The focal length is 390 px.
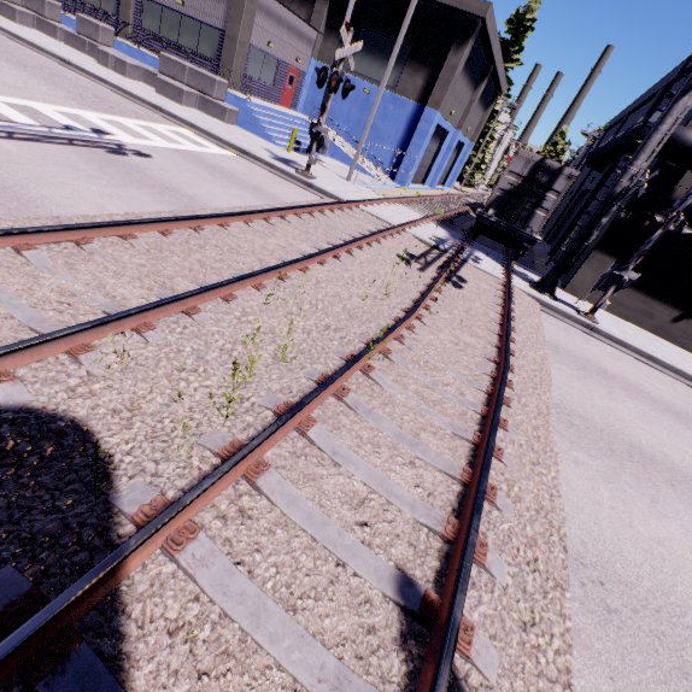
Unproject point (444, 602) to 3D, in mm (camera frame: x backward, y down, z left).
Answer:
(-3119, 2053, -781)

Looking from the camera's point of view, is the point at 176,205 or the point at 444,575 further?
the point at 176,205

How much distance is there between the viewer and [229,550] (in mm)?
2880

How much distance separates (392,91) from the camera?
2656cm

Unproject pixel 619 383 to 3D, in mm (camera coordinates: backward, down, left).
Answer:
(-10216, 983, -7038)

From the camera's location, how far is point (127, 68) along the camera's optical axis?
2036 centimetres

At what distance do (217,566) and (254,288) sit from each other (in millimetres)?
4545

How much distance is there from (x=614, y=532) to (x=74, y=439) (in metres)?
6.31

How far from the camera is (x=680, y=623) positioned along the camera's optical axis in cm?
429

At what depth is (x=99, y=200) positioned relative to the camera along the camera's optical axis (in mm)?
7410

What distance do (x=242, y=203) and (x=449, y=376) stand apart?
775 centimetres

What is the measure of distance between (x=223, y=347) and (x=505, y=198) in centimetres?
1536

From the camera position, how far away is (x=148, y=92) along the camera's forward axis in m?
19.5

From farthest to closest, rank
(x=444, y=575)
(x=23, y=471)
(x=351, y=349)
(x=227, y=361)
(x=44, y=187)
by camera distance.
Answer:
1. (x=44, y=187)
2. (x=351, y=349)
3. (x=227, y=361)
4. (x=444, y=575)
5. (x=23, y=471)

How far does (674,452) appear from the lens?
796 cm

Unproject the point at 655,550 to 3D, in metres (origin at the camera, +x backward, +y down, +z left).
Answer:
(-5.16, 2.66, -4.01)

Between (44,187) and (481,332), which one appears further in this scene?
(481,332)

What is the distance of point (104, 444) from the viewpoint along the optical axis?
3.26 metres

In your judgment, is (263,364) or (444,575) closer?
(444,575)

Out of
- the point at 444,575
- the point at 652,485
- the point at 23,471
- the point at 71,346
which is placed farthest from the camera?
the point at 652,485

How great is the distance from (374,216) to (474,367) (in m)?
9.51

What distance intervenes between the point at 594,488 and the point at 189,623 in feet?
18.9

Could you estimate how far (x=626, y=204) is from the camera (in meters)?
15.0
